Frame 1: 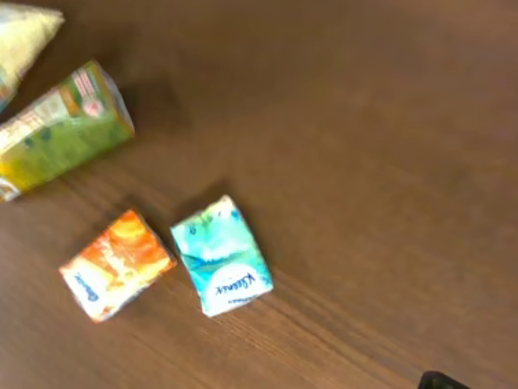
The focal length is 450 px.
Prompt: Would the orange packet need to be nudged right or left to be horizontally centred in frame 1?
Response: right

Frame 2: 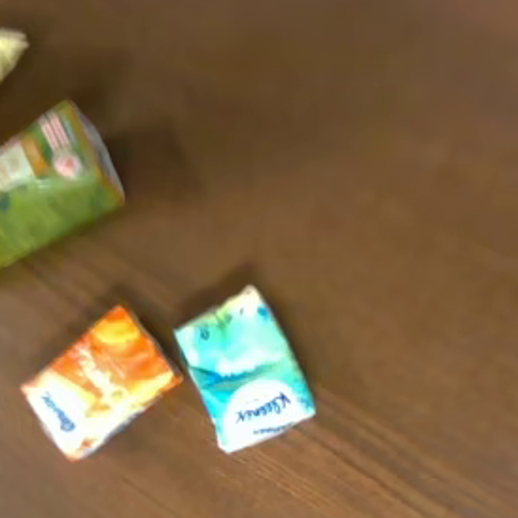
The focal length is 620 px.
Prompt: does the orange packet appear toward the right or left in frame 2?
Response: left

